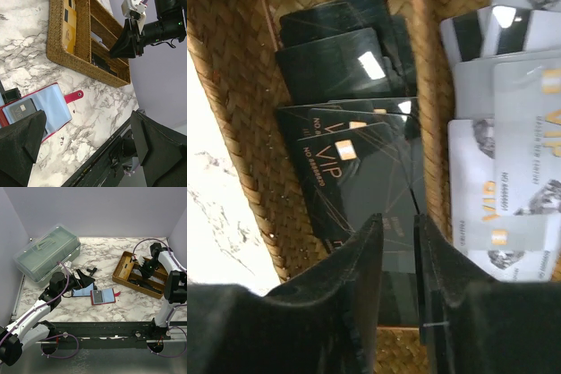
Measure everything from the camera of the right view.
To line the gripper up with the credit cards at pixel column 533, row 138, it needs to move 2.6 inches right.
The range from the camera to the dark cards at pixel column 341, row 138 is 7.3 inches.
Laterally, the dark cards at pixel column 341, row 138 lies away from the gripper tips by 1.3 inches left.
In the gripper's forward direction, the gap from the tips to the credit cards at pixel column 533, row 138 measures 1.8 inches.
